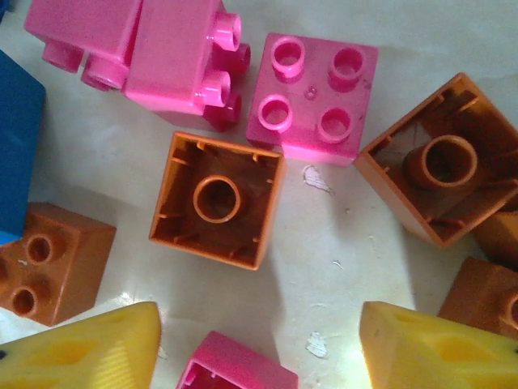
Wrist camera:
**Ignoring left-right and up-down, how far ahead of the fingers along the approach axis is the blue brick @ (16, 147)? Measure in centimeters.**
Approx. 2.9 centimeters.

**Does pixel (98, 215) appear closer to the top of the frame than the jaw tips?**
Yes.

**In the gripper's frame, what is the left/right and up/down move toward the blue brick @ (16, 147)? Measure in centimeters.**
Move the gripper 7.7 centimeters left and 4.3 centimeters up.

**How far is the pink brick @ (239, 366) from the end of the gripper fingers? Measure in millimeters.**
I'd put it at 15 millimeters.

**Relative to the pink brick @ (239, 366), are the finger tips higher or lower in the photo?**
The finger tips are higher in the photo.

